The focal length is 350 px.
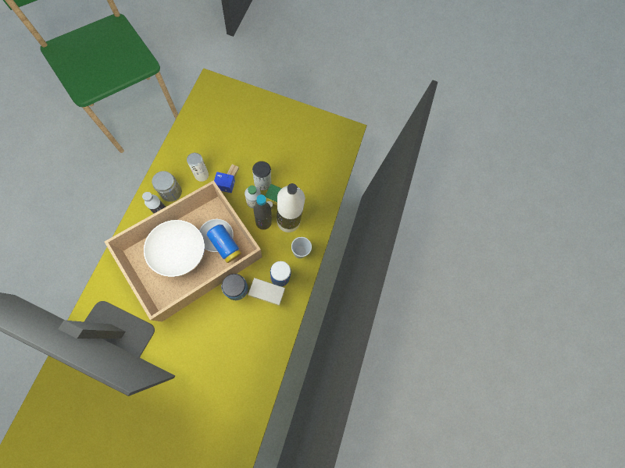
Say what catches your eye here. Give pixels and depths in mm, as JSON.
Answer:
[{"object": "bottle", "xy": [290, 207], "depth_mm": 1091}, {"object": "jar", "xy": [234, 287], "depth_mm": 1152}]

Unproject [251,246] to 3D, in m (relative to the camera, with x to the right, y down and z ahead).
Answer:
(-0.221, 0.044, 1.281)

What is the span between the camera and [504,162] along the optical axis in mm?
2334

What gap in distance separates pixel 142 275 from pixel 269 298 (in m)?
0.451

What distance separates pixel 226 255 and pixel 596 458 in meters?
2.225

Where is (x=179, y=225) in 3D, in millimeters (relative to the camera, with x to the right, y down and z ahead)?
(-469, -29, 1233)

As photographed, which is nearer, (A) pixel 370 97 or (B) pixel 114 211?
(B) pixel 114 211

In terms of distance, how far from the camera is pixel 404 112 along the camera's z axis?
2.369 meters

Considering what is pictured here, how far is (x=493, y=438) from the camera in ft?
6.027

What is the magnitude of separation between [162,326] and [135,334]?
0.086m

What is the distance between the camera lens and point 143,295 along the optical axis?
113.6 cm

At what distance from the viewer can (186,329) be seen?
1.188 meters

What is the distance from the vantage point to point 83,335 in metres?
0.920

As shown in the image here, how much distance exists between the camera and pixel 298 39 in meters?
2.457

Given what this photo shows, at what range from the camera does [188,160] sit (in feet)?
4.006

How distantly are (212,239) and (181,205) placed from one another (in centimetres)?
16.4

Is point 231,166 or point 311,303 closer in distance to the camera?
point 231,166

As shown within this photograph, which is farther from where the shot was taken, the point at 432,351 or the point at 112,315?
the point at 432,351
